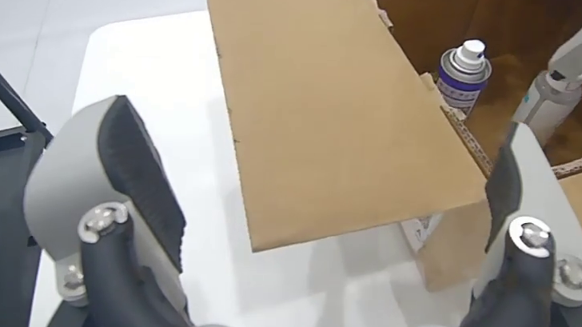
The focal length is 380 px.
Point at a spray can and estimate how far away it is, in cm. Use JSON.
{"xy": [464, 71], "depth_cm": 31.7}
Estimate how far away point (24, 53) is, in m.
1.346
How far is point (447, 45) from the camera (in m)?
0.434
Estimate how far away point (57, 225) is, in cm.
7.9
